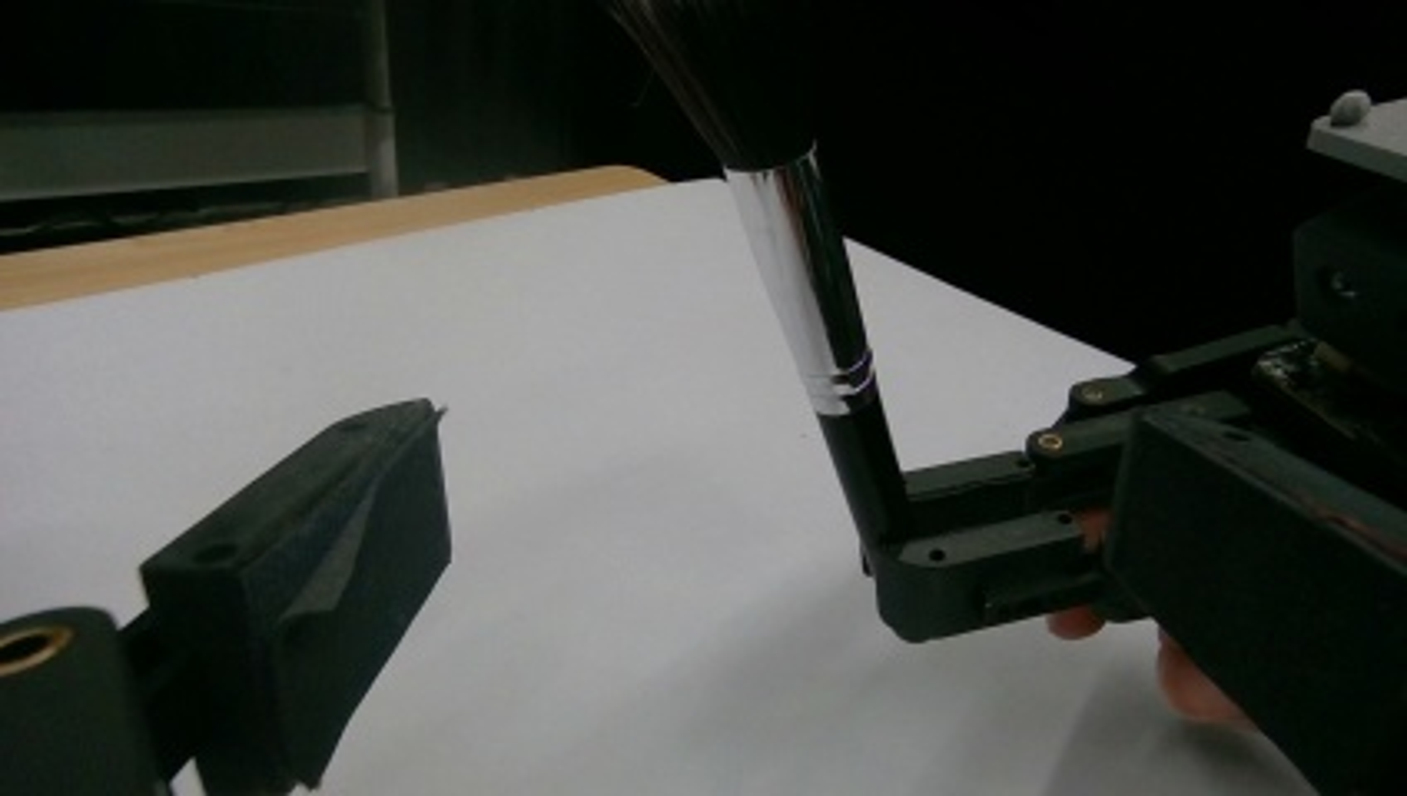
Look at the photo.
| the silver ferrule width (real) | 12 millimeters |
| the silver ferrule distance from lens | 103 millimeters |
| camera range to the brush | 90 millimeters |
